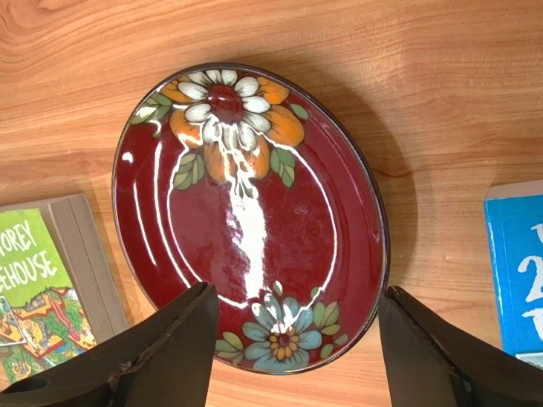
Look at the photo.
Query: Determine if the end effector, advanced 100 millimetres along its pointing direction, would still be short of the dark red floral plate near 251,212. True or false?
Result: false
Query: Is the pointing axis of your fingers within 30 millimetres of the dark red floral plate near 251,212? True or false?
Result: false
